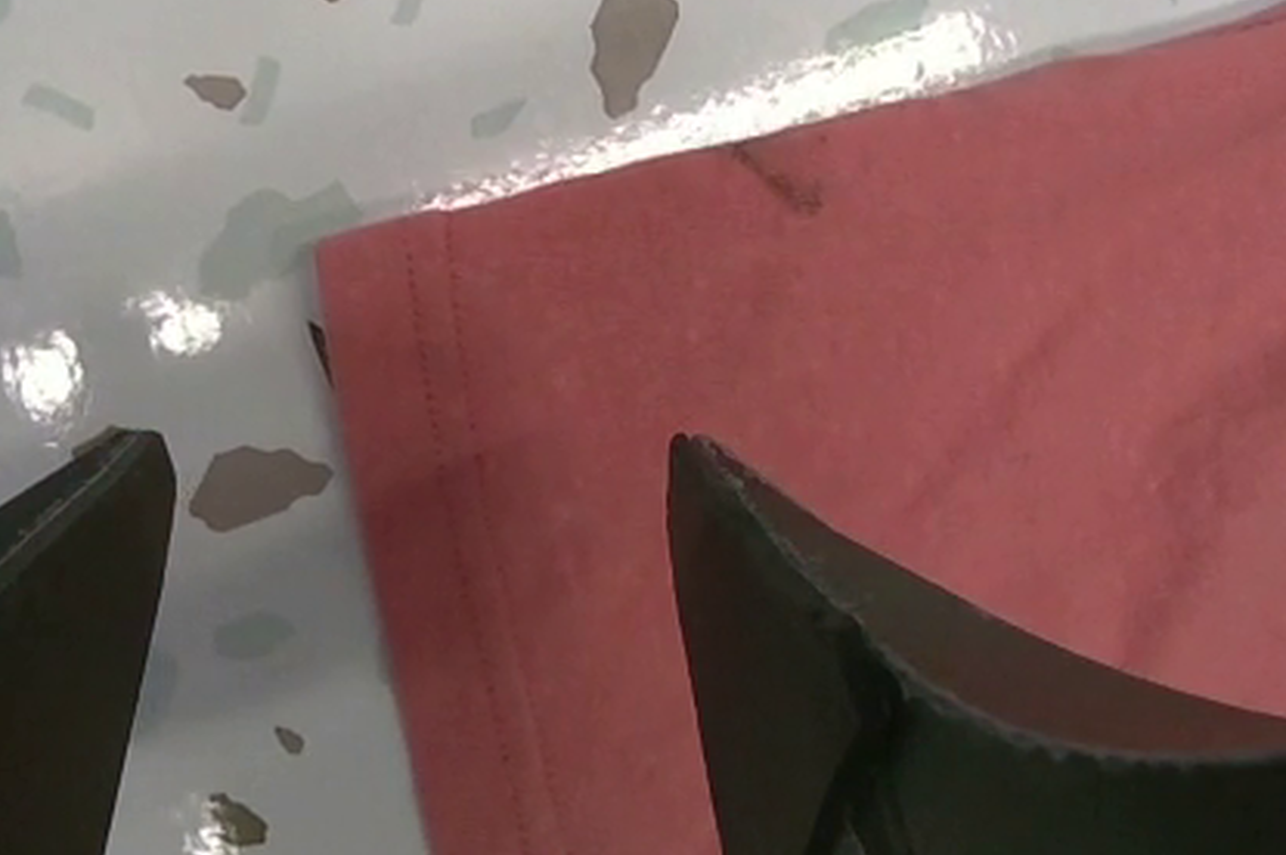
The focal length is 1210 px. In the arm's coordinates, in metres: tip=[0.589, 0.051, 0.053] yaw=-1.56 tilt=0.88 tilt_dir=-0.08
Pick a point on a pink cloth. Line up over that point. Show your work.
Pink cloth: at (1086, 333)
Spot straight below the gripper: (397, 427)
Error right in the picture ≈ 0.115 m
Error up in the picture ≈ 0.015 m
Picture right, in the arm's axes = (cos(yaw), sin(yaw)) = (cos(-1.56), sin(-1.56)) = (0.011, -1.000)
Picture up, in the arm's axes = (-sin(yaw), cos(yaw)) = (1.000, 0.011)
Move = error right · picture right + error up · picture up = 0.115 · (0.011, -1.000) + 0.015 · (1.000, 0.011) = (0.016, -0.115) m
New position = tip + move = (0.589, 0.051) + (0.016, -0.115) = (0.605, -0.064) m
Length of the move = √(0.016² + (-0.115)²) = 0.116 m
Lined up to begin with (within 0.02 m)? 0.116 ≥ 0.02, so no
